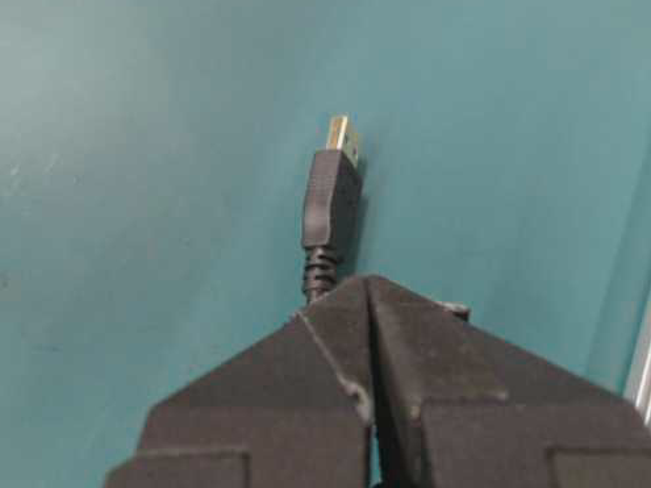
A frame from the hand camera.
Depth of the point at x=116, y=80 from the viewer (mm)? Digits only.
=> 237
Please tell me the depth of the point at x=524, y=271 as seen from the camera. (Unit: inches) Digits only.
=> 8.9
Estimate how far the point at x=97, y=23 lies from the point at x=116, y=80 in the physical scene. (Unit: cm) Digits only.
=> 2.1
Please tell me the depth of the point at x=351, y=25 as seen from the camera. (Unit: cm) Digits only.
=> 25.7
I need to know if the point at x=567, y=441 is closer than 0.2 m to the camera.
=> Yes.
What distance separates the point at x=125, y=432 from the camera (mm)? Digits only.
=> 194
